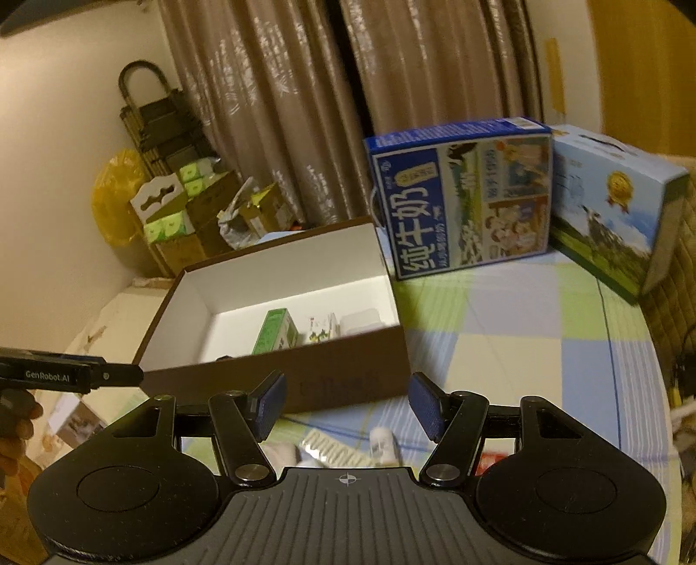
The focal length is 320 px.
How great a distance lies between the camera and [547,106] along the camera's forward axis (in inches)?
35.11

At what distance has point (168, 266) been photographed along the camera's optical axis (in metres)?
1.378

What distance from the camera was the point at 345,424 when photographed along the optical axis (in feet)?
1.179

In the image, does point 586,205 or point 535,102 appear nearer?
point 586,205

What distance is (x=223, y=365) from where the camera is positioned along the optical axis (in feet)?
1.039

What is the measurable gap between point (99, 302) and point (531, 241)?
1.898 m

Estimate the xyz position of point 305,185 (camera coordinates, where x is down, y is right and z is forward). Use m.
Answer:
(-0.656, -0.239, 1.767)

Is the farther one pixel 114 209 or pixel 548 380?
pixel 114 209

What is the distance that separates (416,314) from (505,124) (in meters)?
0.321

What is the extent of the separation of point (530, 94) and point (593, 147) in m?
0.908

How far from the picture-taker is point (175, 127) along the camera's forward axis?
1.570 meters

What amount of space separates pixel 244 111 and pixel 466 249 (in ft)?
5.280

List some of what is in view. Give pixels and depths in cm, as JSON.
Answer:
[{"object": "small white bottle", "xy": [385, 441], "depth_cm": 30.8}, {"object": "box", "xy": [348, 361], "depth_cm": 32.1}, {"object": "white packet", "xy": [333, 450], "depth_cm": 29.5}]

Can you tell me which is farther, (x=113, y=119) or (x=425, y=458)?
(x=113, y=119)

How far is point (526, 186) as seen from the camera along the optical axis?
16.34 inches

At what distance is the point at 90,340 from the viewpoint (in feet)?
3.944

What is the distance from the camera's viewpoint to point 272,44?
120.0cm

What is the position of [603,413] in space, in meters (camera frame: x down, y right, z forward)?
(0.126, 0.287, 0.266)
